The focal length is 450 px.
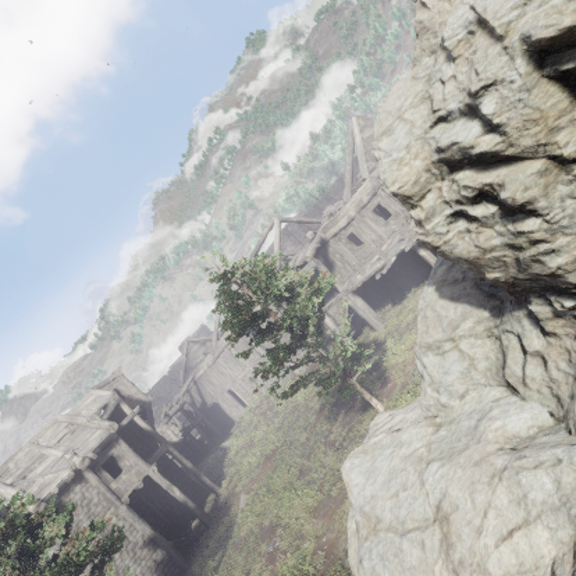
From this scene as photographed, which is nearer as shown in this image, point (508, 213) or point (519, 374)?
point (508, 213)

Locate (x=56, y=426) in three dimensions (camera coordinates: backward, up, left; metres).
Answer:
(-25.99, -8.24, 13.90)

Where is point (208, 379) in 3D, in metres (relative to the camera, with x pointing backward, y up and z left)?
(-39.71, -8.11, 7.27)

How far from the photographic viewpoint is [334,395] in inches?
875

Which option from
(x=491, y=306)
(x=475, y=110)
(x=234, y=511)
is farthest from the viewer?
(x=234, y=511)

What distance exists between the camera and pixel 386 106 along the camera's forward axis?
7.92 metres

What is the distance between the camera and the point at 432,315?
32.5ft

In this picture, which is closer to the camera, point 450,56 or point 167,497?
point 450,56

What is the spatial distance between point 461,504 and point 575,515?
174cm

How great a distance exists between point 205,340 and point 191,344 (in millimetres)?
1826

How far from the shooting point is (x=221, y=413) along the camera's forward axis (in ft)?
136

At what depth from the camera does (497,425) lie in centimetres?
735

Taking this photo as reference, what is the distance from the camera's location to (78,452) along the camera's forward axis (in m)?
22.3

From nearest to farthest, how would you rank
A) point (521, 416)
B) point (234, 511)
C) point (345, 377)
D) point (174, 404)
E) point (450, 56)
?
1. point (450, 56)
2. point (521, 416)
3. point (345, 377)
4. point (234, 511)
5. point (174, 404)

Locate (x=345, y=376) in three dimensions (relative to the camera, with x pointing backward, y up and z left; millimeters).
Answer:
(-15917, -3083, -1976)

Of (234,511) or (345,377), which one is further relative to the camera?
(234,511)

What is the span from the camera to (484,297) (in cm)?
874

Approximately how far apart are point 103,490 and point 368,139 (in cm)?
2282

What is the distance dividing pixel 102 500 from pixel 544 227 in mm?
22948

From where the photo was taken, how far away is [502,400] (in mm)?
7891

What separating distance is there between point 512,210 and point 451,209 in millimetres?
1044

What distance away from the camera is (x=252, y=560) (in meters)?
16.0

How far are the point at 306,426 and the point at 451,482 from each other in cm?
1571
